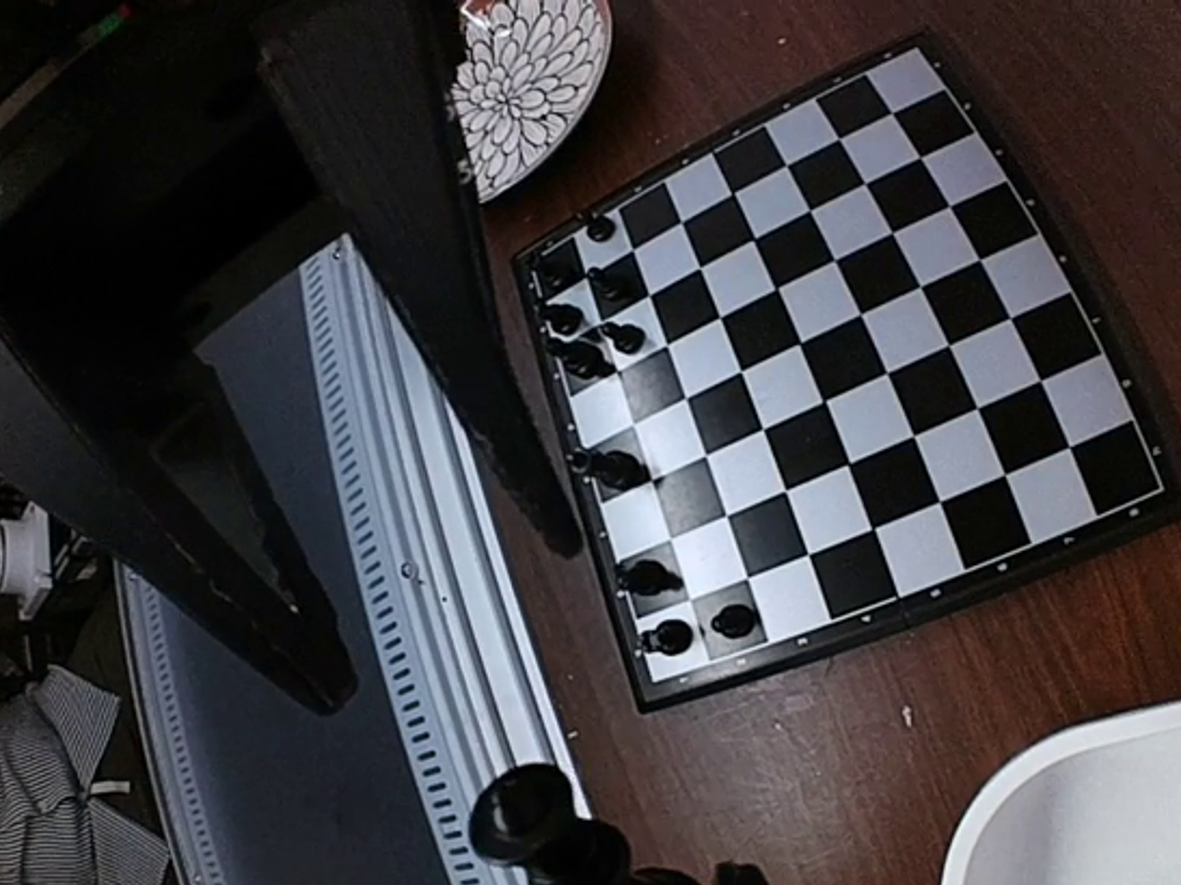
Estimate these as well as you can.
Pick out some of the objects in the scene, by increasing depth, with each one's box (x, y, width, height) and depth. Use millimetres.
black and white chessboard: [518, 41, 663, 667]; 319 mm
white floral plate: [451, 0, 160, 203]; 447 mm

